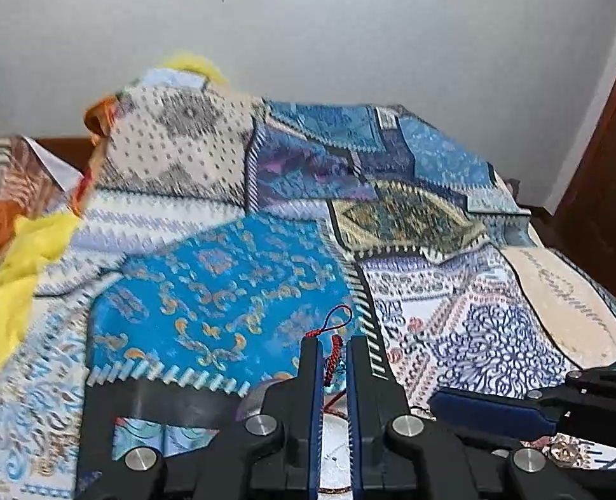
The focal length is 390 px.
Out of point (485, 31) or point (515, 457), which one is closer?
point (515, 457)

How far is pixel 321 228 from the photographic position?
468mm

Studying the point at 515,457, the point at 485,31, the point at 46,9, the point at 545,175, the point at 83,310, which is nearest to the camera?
the point at 515,457

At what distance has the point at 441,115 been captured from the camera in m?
1.620

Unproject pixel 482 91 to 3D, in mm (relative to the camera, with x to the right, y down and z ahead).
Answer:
(796, -737, 1572)

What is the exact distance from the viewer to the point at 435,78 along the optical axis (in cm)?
149.6

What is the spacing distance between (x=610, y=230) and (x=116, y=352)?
217.5 cm

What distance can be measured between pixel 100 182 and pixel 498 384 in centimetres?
53.9

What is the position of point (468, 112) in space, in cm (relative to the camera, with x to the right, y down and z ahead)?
(73.5, -64.6, 162.9)

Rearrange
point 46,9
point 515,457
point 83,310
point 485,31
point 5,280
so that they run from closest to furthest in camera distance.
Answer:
point 515,457, point 83,310, point 5,280, point 46,9, point 485,31

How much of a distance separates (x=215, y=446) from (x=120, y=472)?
0.85 inches

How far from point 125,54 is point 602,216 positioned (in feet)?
7.704

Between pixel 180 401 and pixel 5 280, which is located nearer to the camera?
pixel 180 401

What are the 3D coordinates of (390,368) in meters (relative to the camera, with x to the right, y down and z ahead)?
(0.063, 0.093, 0.291)

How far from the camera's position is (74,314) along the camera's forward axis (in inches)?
9.71

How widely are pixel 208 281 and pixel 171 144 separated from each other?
0.309 m

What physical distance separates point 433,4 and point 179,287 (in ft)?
5.038

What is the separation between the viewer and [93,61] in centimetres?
115.3

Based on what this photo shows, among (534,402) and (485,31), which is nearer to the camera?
(534,402)

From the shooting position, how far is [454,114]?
162.9 cm

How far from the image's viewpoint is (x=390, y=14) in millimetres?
1291

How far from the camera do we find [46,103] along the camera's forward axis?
1.180 meters

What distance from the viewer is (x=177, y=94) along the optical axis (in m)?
0.567
